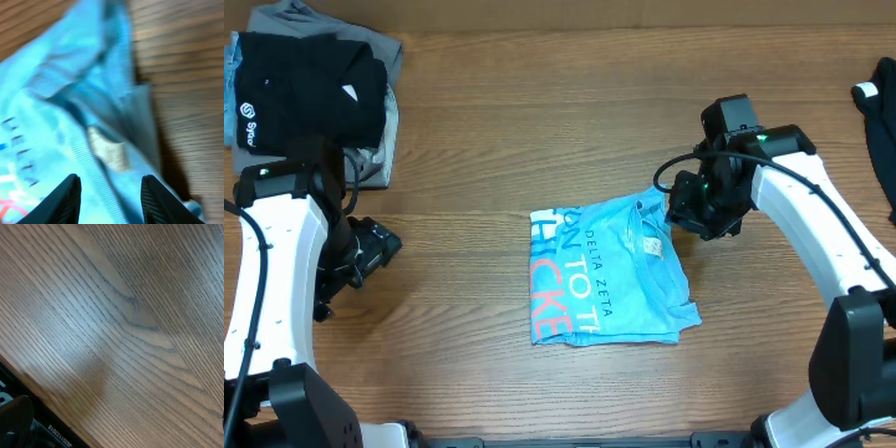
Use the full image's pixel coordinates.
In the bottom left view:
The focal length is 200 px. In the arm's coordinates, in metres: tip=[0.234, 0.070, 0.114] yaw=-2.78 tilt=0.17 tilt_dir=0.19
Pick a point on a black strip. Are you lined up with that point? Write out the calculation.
Black strip: pixel (23, 387)
Going straight down, the gripper lands at: (149, 319)
Offset right in the picture ≈ -0.174 m
Offset up in the picture ≈ -0.115 m
Picture right, in the arm's axes = (cos(yaw), sin(yaw)) = (cos(-2.78), sin(-2.78)) = (-0.935, -0.354)
Picture up, in the arm's axes = (-sin(yaw), cos(yaw)) = (0.354, -0.935)
Move = offset right * picture right + offset up * picture up = -0.174 * (-0.935, -0.354) + (-0.115) * (0.354, -0.935) = (0.122, 0.169) m
Goal = tip + move = (0.234, 0.070) + (0.122, 0.169) = (0.356, 0.239) m
Distance to move = sqrt(0.122^2 + 0.169^2) = 0.208 m
Lined up (within 0.02 m)? 0.208 >= 0.02, so no
